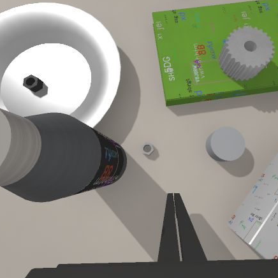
### The spot at (122, 213) — depth?
A: 1.9 inches
B: 6.5 inches
C: 1.0 inches
D: 3.5 inches
B

### The cap near (225, 144) — depth?
A: 5.6 inches
B: 0.7 inches
C: 2.8 inches
D: 1.4 inches
A

### The plate near (46, 54) — depth?
A: 8.4 inches
B: 2.0 inches
C: 4.1 inches
A

